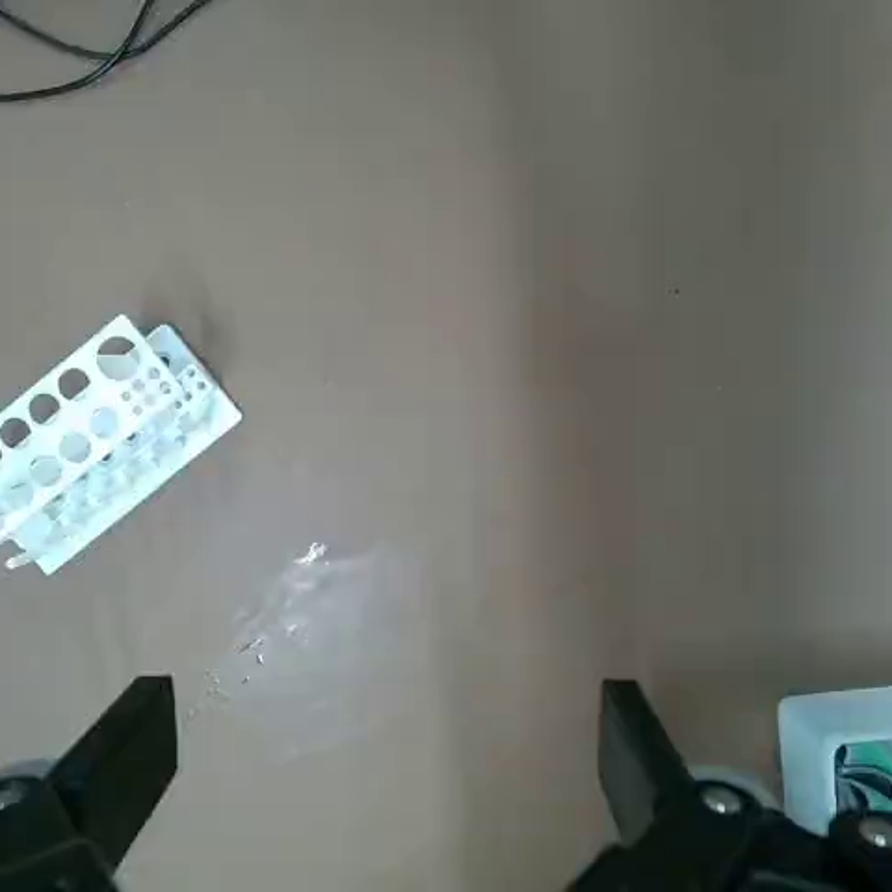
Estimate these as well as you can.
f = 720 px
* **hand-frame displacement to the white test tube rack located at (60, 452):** 10 inches to the left, 0 inches up and 14 inches forward
